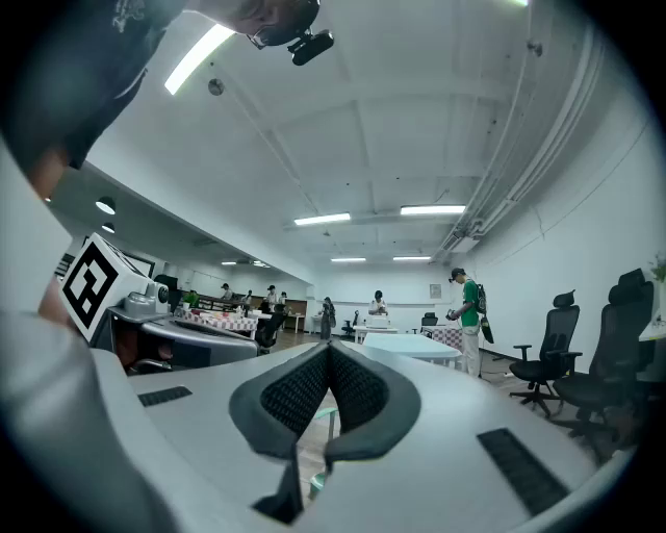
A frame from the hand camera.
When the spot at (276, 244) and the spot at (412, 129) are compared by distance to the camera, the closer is the spot at (412, 129).
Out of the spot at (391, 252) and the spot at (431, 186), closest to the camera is the spot at (431, 186).
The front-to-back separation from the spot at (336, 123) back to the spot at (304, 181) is 1.12 meters.
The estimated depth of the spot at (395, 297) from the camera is 5.59 meters.
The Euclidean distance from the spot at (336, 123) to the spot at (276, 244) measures 3.61 meters.
